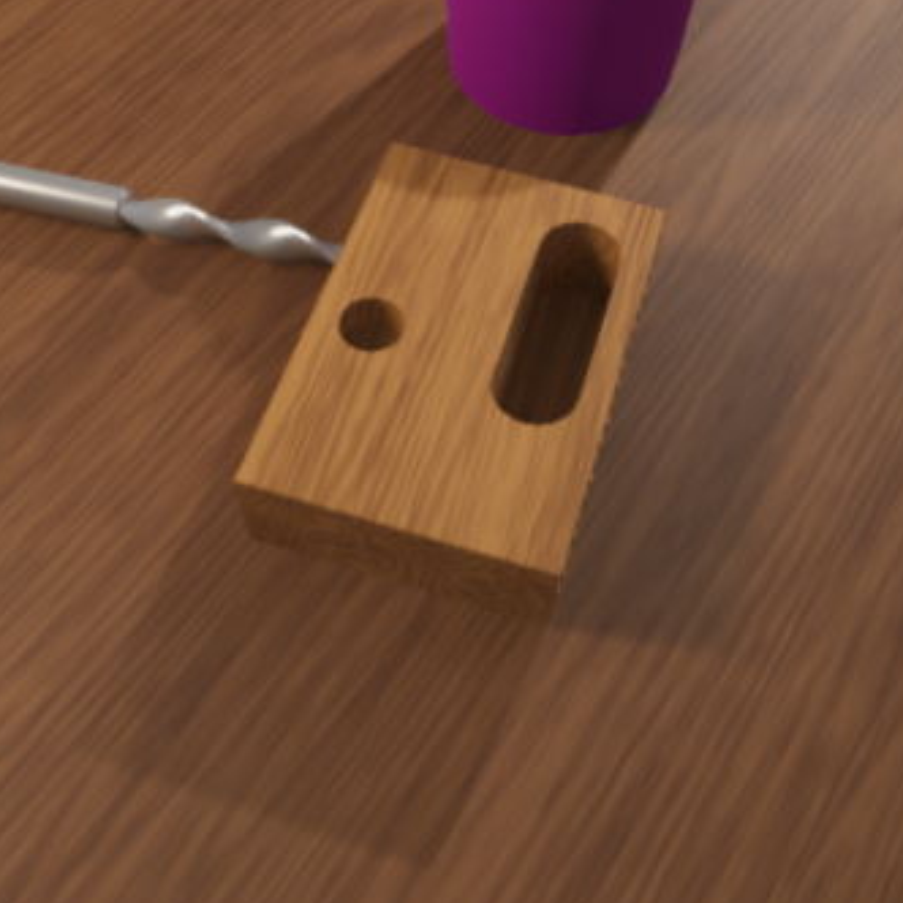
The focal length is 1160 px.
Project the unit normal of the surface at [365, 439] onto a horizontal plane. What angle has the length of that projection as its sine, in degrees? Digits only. 0
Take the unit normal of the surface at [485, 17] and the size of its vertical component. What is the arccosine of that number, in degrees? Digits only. 89
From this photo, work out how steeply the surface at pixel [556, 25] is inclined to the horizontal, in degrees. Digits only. 89
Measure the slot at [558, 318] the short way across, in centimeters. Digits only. 2
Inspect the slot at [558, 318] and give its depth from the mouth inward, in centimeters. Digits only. 3
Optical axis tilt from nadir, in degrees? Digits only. 30
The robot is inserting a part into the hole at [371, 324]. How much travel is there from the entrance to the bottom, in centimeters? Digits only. 1
